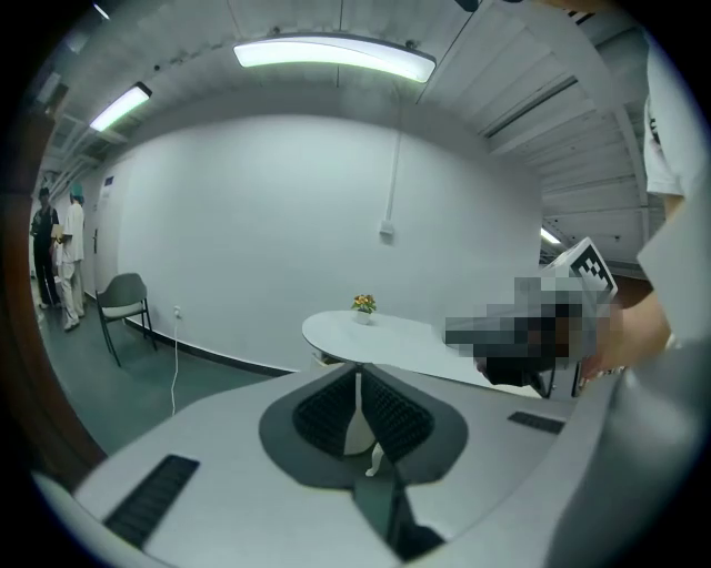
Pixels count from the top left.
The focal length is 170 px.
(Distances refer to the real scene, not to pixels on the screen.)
Q: Point (408, 135) to point (329, 263), how far? No need to be exact. Don't use digits.
A: one hundred thirty-eight centimetres
Q: Point (489, 213) to point (304, 130), how far? No need to be exact. Don't use digits.
A: one hundred ninety-two centimetres
Q: Point (323, 150) to point (356, 172), how far? No need to be exact. Don't use digits.
A: thirty-three centimetres
